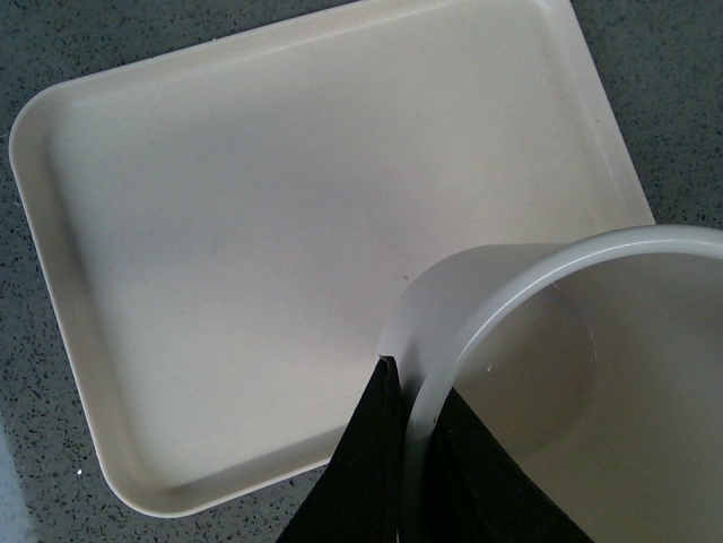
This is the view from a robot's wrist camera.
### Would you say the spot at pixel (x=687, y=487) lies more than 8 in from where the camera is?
nope

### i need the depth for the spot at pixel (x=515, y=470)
6.8 cm, roughly.

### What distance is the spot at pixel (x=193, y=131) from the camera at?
Maybe 24.4 cm.

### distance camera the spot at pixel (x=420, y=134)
Maybe 25.1 cm.

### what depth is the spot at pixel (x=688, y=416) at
12.5 cm.

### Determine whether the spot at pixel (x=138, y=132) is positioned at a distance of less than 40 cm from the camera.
yep

